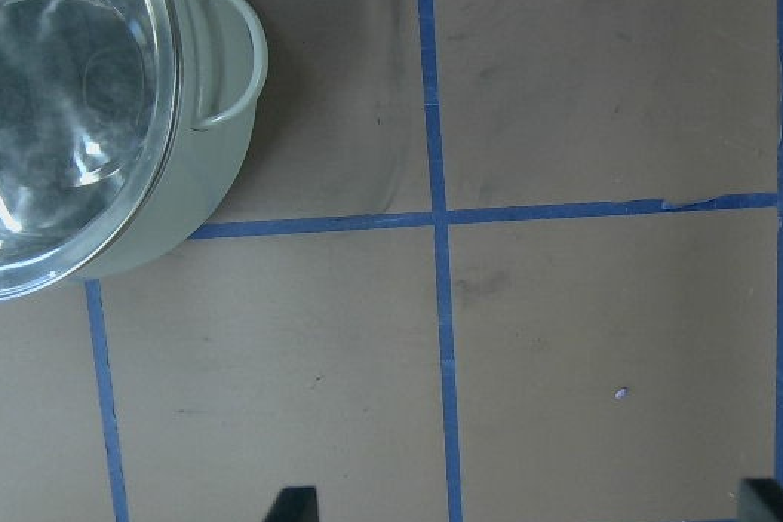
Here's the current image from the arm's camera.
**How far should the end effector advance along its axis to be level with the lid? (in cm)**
About 27.2 cm along the axis.

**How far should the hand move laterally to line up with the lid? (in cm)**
Close to 24.8 cm left.

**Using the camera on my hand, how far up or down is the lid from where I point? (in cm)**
You need 15.6 cm up.

